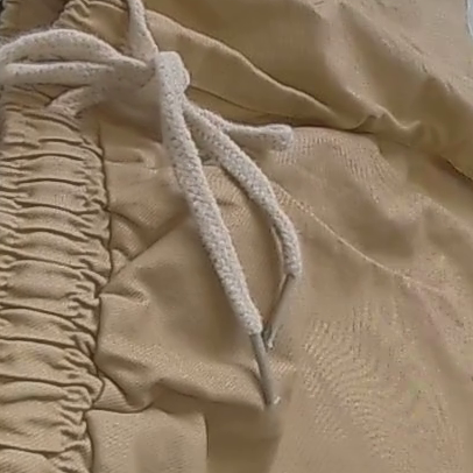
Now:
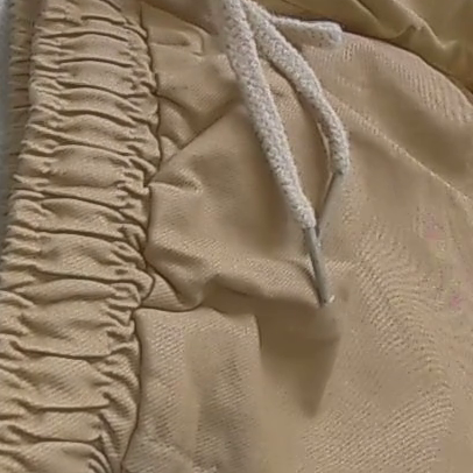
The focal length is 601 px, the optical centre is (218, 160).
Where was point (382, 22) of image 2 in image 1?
[341, 115]
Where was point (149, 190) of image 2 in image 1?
[99, 301]
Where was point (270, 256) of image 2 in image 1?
[217, 360]
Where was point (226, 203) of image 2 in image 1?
[174, 311]
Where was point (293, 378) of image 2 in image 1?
out of view
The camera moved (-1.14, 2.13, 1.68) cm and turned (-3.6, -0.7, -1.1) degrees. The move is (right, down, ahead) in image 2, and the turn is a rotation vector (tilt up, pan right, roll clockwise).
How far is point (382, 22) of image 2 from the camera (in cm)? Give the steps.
In image 1: (341, 115)
Lens distortion: too large to triangulate
Estimated depth ≈ 23.6 cm
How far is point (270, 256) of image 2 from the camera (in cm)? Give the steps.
In image 1: (217, 360)
Lens distortion: too large to triangulate
Estimated depth ≈ 14.3 cm
